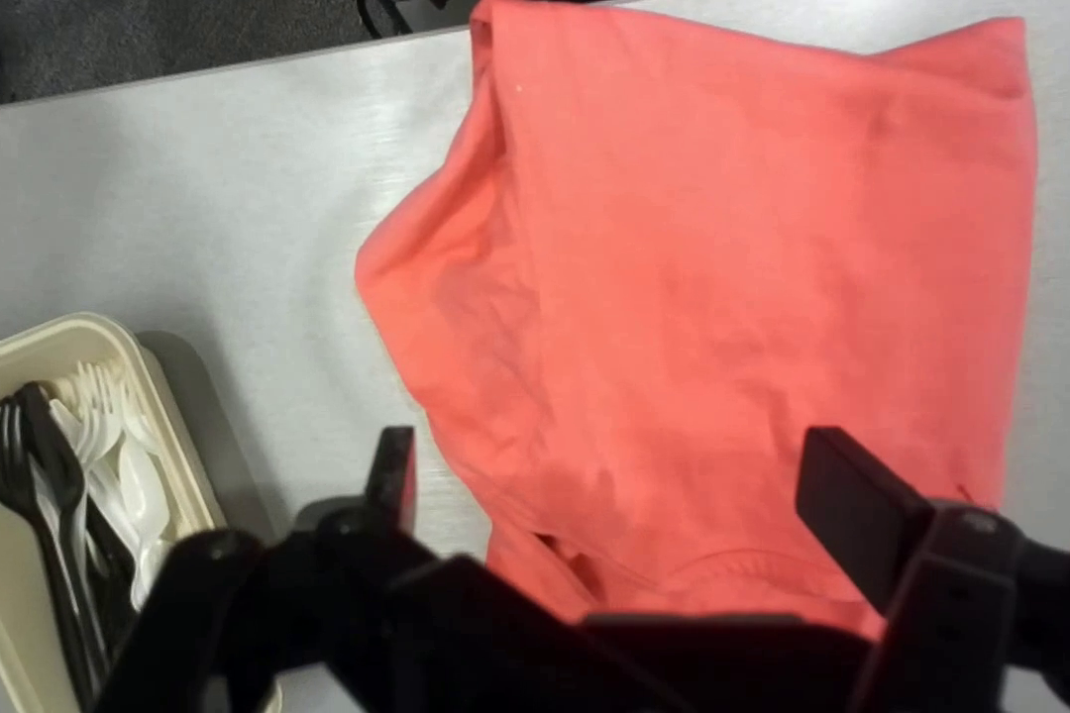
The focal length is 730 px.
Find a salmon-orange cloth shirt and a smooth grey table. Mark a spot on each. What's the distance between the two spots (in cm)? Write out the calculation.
Salmon-orange cloth shirt: at (748, 307), depth ≈ 27.1 cm
Smooth grey table: at (272, 199), depth ≈ 34.3 cm
Offset in the image plane ≈ 20.4 cm
Depth offset = 34.3 − 27.1 = 7.2 cm
Distance = √(offset in the image plane² + depth offset²) = √(20.4² + 7.2²) = 21.6 cm
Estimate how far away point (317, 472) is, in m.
0.37
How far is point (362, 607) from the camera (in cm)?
10.4
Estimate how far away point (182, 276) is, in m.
0.36
